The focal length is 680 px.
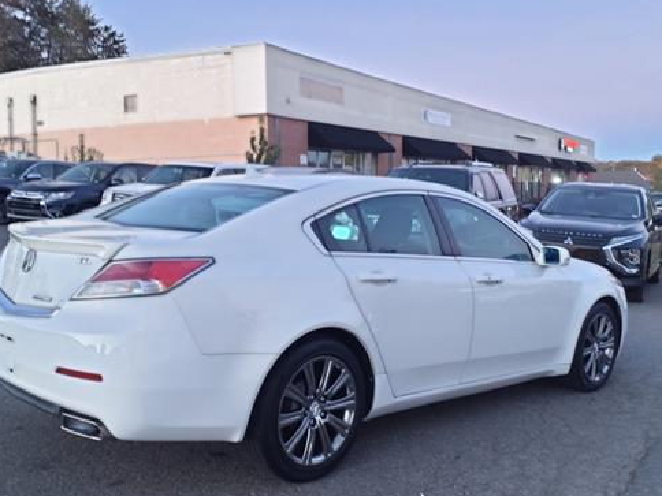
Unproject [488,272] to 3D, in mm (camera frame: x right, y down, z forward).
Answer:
(1021, 159, 4473)

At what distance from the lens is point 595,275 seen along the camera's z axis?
17.8ft

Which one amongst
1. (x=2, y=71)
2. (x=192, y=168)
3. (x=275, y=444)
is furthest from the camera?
(x=2, y=71)

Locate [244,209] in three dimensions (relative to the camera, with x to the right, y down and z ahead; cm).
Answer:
(-48, -21, 375)

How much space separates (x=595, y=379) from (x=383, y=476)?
245 centimetres

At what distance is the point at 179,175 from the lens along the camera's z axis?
14.1m

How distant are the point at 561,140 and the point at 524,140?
13.3m

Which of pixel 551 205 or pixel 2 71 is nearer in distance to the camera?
pixel 551 205

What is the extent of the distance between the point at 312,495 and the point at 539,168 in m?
65.9

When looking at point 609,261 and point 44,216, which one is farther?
point 44,216

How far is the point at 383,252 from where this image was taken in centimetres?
394

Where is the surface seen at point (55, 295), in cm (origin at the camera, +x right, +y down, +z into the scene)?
(-135, 23, 328)

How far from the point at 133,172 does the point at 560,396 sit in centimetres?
1379

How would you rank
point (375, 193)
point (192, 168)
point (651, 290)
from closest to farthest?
point (375, 193) < point (651, 290) < point (192, 168)

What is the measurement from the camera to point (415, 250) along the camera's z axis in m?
4.15

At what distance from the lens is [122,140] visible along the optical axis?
31961mm

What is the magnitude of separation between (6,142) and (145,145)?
10.2 metres

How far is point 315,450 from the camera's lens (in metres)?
3.60

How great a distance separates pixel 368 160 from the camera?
3669 cm

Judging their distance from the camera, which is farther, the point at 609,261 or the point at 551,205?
the point at 551,205

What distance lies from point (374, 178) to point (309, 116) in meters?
27.5

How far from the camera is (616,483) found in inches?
148

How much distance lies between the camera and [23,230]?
3.79 meters
